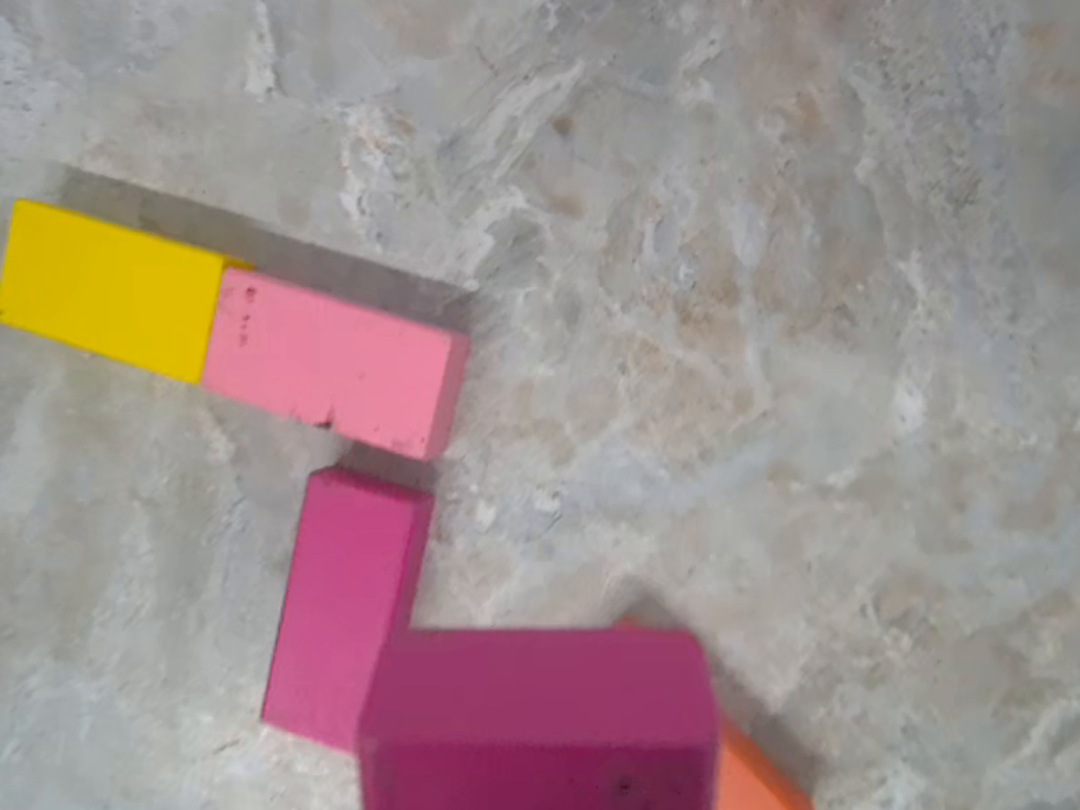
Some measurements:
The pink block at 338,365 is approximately 2.8 centimeters in width.
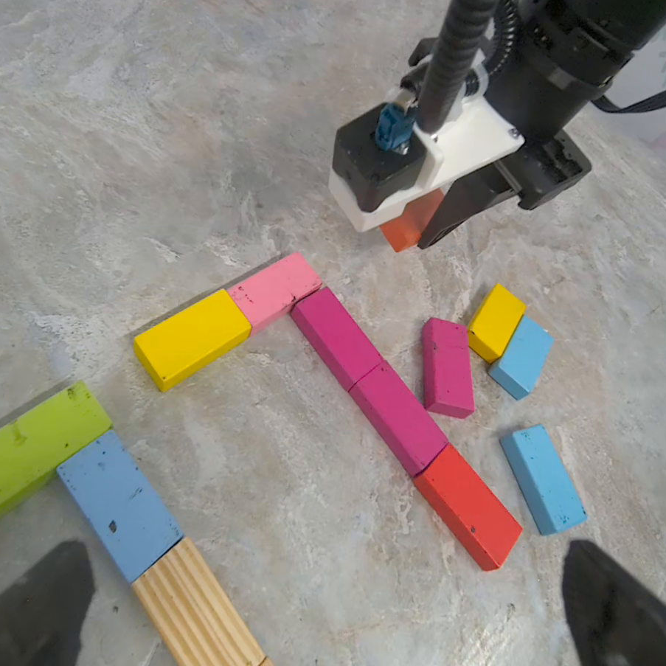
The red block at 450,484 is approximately 3.2 centimeters in width.
